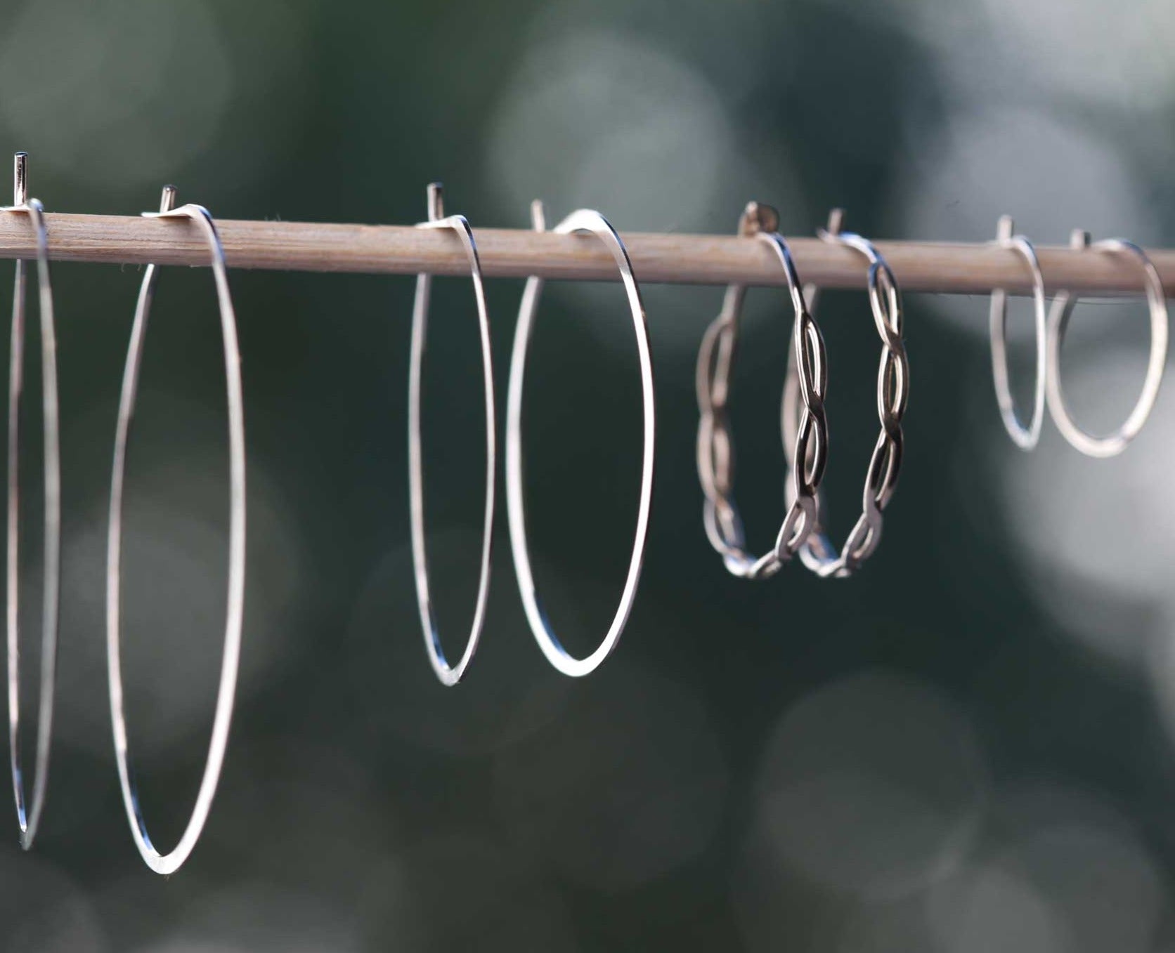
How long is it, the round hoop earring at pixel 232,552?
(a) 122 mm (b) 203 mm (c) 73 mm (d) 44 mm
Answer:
(d)
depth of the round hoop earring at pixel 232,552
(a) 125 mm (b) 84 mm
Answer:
(a)
